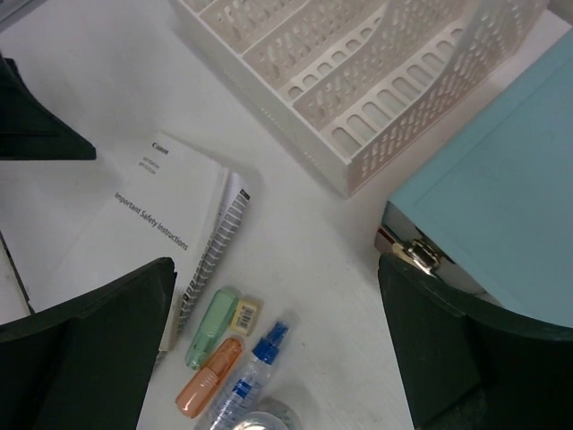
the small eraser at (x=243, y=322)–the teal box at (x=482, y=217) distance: 24 cm
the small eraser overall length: 4 cm
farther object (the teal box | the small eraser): the small eraser
